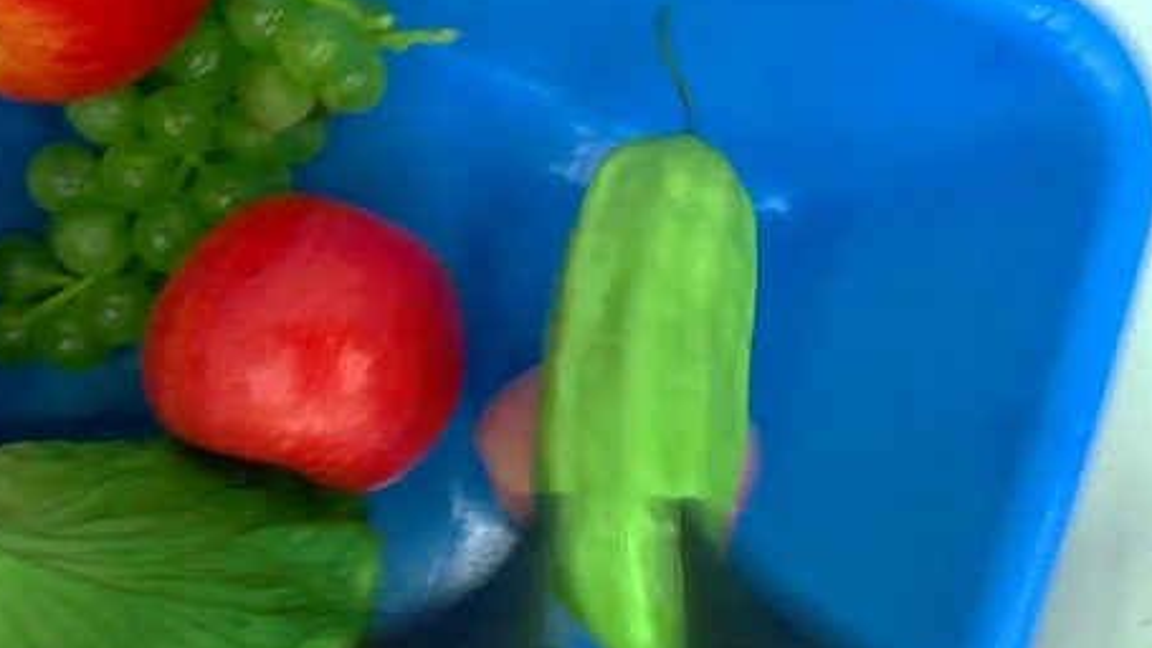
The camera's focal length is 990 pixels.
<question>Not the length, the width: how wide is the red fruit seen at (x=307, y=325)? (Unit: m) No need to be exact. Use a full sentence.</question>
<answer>The breadth of the red fruit seen at (x=307, y=325) is about 0.07m.</answer>
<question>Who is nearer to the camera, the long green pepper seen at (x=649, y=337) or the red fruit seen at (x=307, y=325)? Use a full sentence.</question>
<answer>Comparing the long green pepper seen at (x=649, y=337) and the red fruit seen at (x=307, y=325), the smaller distance from the camera belongs to the long green pepper.</answer>
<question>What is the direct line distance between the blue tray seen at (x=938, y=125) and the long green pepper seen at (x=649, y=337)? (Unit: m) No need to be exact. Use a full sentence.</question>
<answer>Measured in 3D, the distance from the blue tray seen at (x=938, y=125) to the long green pepper seen at (x=649, y=337) is 0.18m.</answer>
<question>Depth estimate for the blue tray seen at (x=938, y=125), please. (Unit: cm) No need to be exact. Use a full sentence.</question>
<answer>The blue tray seen at (x=938, y=125) appears at a camera distance of 27cm.</answer>
